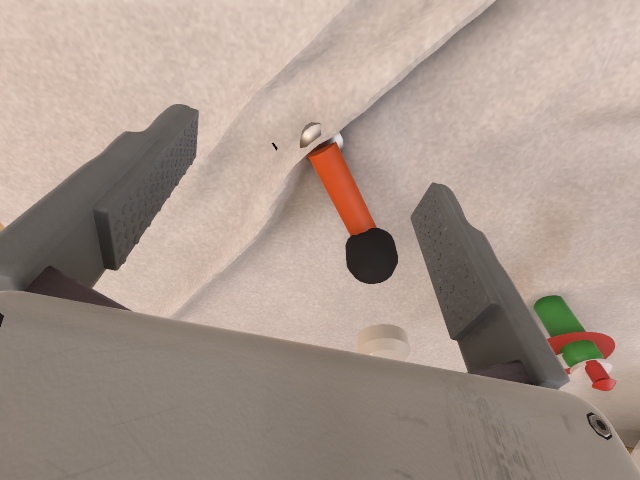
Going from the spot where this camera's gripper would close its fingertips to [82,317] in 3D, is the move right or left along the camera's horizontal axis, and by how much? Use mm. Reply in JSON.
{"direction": "left", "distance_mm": 30}

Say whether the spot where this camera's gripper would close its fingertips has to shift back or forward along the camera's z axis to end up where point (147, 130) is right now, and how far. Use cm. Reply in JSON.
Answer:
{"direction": "back", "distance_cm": 4.0}

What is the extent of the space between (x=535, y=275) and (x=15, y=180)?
446 millimetres

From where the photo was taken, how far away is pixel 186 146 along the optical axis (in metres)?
0.122

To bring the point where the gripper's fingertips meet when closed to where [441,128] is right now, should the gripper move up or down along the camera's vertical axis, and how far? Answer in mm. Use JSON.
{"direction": "up", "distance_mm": 44}

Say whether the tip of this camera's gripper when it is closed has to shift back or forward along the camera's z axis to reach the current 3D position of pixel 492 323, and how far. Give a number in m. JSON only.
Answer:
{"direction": "back", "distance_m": 0.047}

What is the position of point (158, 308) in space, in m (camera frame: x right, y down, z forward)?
(-0.177, 0.075, 0.344)

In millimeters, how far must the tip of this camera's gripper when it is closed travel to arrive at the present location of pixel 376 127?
85

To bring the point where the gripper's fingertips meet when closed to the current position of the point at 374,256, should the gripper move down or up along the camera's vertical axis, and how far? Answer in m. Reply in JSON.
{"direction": "down", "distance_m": 0.042}

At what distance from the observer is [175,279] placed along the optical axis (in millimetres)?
320

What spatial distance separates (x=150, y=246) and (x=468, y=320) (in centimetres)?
28.0

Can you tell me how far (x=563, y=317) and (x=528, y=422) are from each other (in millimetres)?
289

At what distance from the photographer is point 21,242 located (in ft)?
0.197

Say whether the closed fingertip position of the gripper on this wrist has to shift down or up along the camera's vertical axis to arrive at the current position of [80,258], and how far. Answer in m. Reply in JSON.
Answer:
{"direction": "down", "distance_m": 0.036}

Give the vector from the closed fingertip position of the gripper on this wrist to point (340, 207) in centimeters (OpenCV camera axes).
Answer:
(1.5, 1.0, 6.7)

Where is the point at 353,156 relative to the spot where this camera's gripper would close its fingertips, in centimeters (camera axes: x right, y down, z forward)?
(2.5, -2.7, 7.7)

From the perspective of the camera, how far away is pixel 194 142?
0.428 ft

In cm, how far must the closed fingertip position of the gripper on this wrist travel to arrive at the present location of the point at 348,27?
9.4

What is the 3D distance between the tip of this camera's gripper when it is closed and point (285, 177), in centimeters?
7.2

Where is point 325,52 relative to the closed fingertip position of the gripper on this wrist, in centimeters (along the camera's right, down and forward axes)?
(0.5, -7.7, 4.1)
